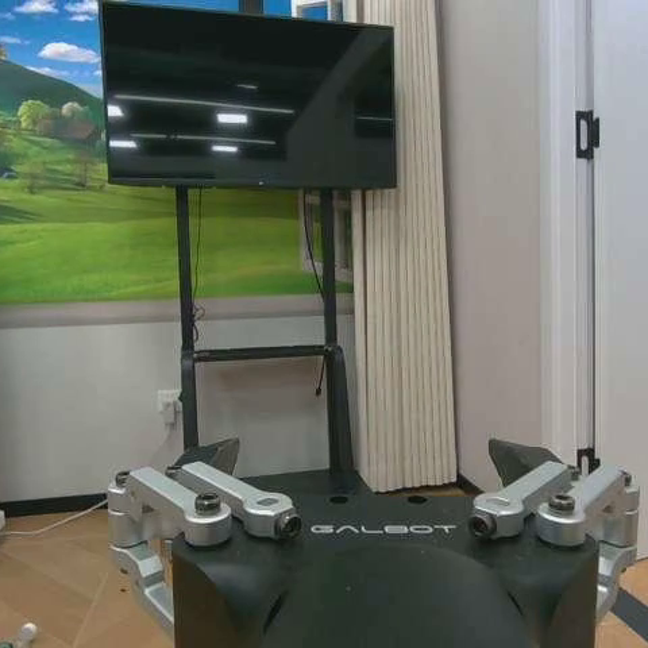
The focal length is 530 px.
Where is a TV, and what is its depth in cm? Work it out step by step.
Location: (249, 96)
Opposite edges: (104, 94), (395, 102)
Size in the image = sqrt((395 - 104)**2 + (102 - 94)**2) = 291 px
Physical size ~ 94.5 cm
Depth = focal length * physical size / size in the image = 530 * 94.5 / 291 = 172.1 cm
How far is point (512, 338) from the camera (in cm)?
165.1
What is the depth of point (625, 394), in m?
1.452
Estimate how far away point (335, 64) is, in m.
1.778
